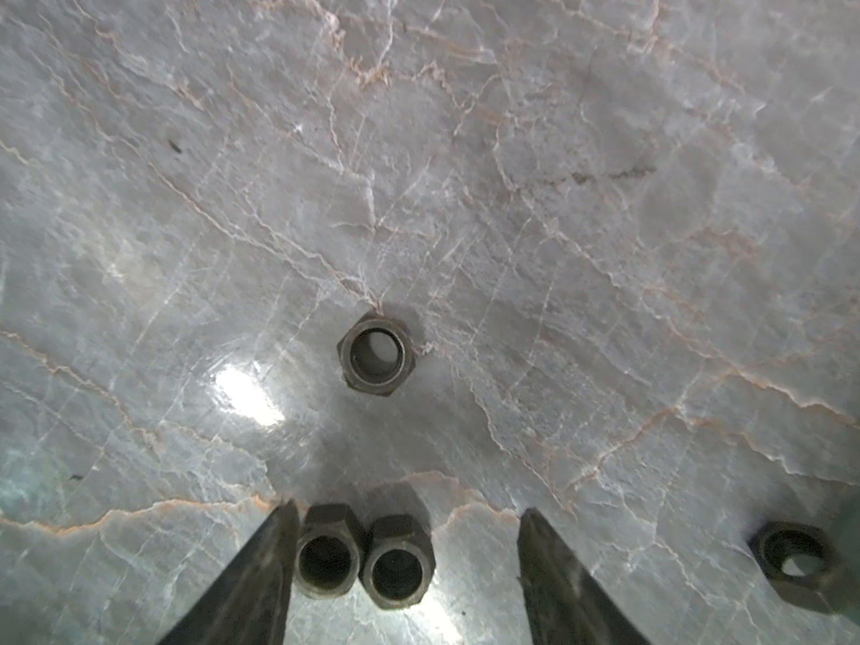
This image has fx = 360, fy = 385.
What is the distance between the camera and the black nut near (401, 556)? -> approximately 4.4 inches
If I'm looking through this camera, how far away is the dark hex nut near (332, 538)? -> approximately 4.2 inches
Teleop here, how wide is the black nut near (401, 556) so I can set the jaws? -> approximately 0.8 inches
